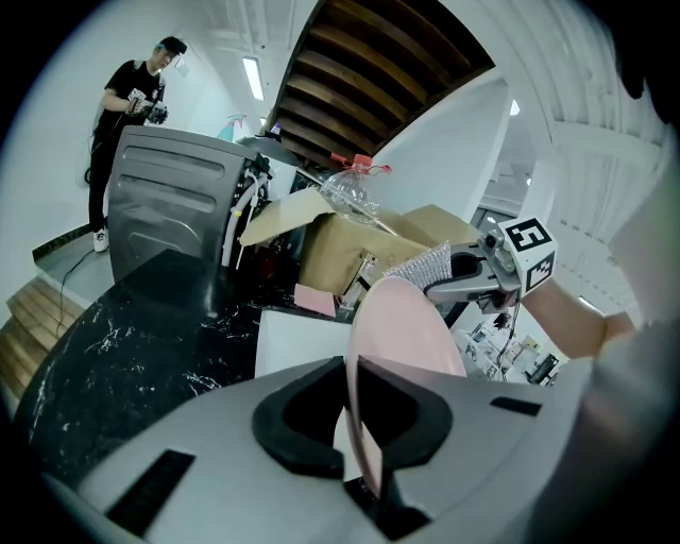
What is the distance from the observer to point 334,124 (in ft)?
4.588

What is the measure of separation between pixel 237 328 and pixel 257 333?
0.109ft

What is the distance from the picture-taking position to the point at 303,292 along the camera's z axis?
0.407m

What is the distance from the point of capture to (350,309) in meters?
0.448

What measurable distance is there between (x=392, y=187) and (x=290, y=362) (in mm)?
1663

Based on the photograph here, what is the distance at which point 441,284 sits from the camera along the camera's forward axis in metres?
0.202

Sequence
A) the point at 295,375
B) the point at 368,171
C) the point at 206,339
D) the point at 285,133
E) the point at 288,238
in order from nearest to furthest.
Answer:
the point at 295,375
the point at 206,339
the point at 368,171
the point at 288,238
the point at 285,133

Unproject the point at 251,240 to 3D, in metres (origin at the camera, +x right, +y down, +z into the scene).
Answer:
(-0.215, -0.079, 0.344)

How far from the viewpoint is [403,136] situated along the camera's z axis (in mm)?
1412

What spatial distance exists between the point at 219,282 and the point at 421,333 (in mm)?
384

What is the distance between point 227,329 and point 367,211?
20.32 inches

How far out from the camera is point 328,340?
0.322 m

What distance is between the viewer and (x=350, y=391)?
9.3 centimetres

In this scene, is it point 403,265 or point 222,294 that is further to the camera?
point 222,294

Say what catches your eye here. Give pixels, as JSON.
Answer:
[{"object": "dark grey appliance", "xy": [171, 203]}, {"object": "clear bottle", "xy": [356, 192]}, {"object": "plate", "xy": [403, 320]}]

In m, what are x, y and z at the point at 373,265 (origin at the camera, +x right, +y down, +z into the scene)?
(0.078, -0.023, 0.404)

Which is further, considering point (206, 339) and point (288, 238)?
point (288, 238)

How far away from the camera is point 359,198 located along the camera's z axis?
0.520m
